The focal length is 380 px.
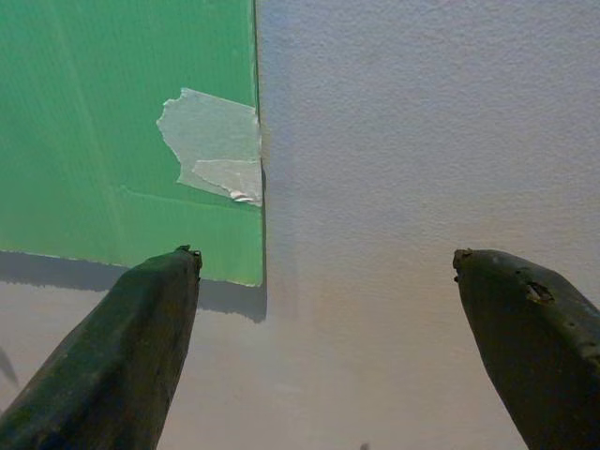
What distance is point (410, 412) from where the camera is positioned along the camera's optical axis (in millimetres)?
282

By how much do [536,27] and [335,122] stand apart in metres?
0.085

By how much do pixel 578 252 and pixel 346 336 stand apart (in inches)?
5.47

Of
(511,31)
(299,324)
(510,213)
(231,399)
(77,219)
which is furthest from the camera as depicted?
(231,399)

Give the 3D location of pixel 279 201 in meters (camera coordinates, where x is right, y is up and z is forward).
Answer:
(-0.011, 0.010, 0.200)

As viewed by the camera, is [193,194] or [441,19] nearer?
[441,19]

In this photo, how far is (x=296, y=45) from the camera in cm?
15.7

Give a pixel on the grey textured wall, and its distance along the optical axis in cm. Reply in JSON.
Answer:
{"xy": [422, 141], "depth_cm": 17.4}

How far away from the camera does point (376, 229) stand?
20.3 cm

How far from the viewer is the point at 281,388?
292mm

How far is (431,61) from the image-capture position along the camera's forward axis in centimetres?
15.6

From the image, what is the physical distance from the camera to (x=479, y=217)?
0.191 meters

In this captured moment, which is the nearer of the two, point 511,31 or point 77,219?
point 511,31

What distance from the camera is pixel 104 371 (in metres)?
0.056

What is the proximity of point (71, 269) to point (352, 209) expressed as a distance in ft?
0.624

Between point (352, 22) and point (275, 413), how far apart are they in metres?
0.290

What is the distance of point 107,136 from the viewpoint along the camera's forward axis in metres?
0.181

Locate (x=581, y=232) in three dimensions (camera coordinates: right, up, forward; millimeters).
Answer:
(139, -6, 187)
